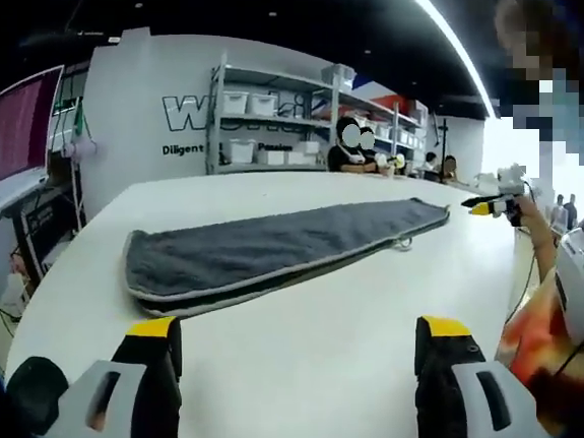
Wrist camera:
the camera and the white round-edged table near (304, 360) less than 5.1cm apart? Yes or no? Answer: no
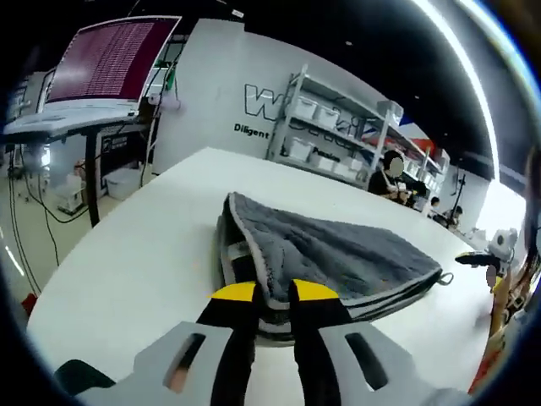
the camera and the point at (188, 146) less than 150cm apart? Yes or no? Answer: no
